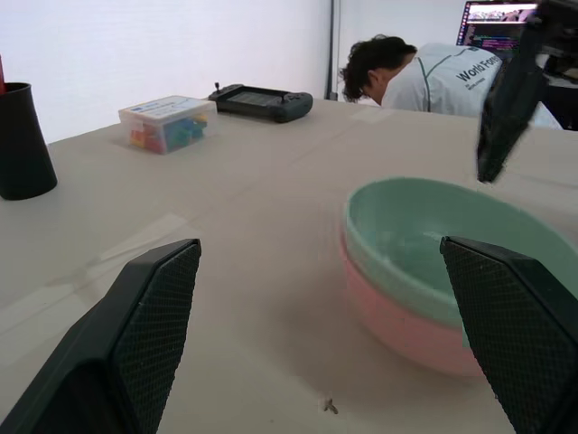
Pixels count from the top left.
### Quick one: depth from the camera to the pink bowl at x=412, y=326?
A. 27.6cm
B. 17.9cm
B

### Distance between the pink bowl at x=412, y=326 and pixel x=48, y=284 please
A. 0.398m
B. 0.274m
B

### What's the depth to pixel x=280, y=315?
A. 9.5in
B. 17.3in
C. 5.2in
A

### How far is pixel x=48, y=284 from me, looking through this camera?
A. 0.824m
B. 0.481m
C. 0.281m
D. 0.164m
C

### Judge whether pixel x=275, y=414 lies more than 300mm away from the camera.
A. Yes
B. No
B

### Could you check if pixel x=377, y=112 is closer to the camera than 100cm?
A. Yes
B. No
A

